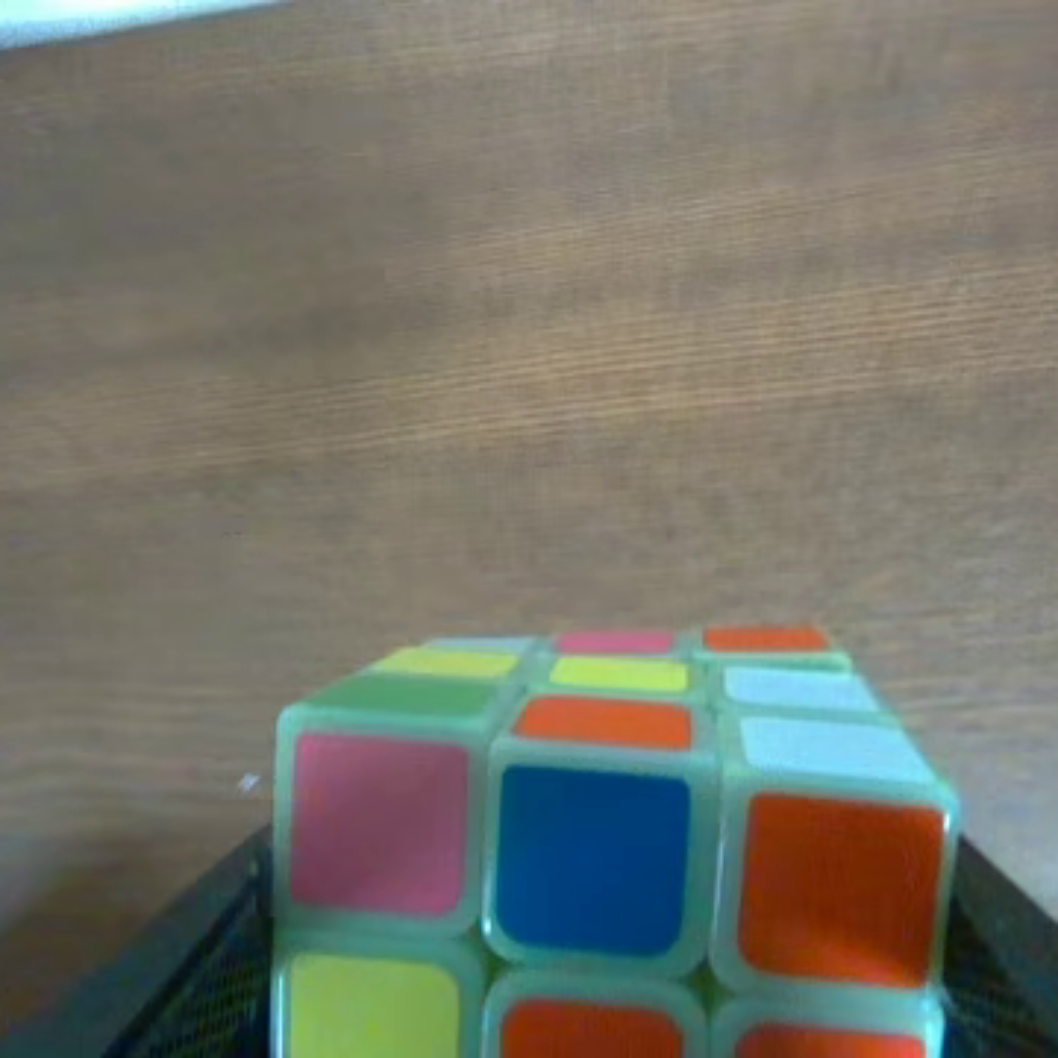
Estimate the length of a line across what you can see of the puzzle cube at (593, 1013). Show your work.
Actual size ≈ 1.8 cm
Endpoints: (486, 1013), (700, 1013)
Size in pixels = 700 - 486 = 214 px
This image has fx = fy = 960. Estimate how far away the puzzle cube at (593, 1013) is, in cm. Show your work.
Depth = focal length × actual size / size in pixels = 960 × 1.8 / 214 = 8.1 cm
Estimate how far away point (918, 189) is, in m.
0.274
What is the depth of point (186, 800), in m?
0.291
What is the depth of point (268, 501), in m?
0.293
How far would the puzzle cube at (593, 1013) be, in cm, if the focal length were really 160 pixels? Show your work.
Depth = focal length × actual size / size in pixels = 160 × 1.8 / 214 = 1.3 cm
